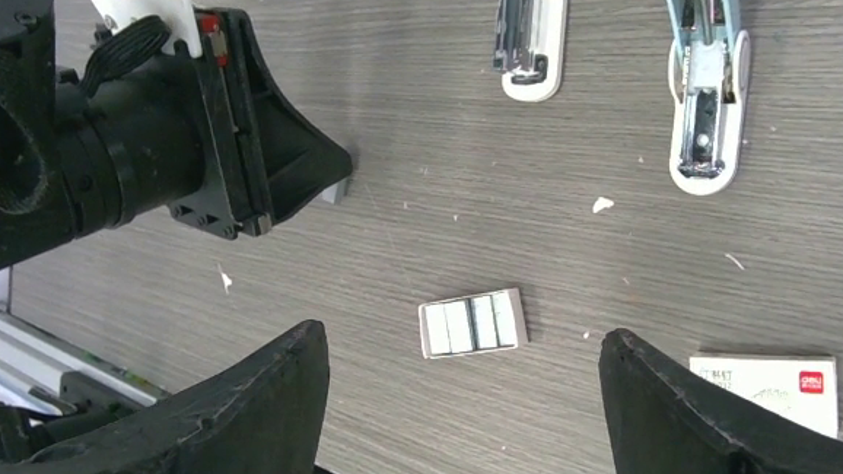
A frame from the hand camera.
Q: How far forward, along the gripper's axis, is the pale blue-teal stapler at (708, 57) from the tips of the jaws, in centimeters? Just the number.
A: 14.3
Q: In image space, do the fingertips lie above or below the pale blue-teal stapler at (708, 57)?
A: below
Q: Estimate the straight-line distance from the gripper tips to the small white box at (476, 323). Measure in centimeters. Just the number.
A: 17.8
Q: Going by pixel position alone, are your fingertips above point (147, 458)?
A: yes
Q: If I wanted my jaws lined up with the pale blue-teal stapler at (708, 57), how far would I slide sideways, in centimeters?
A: right 9.7
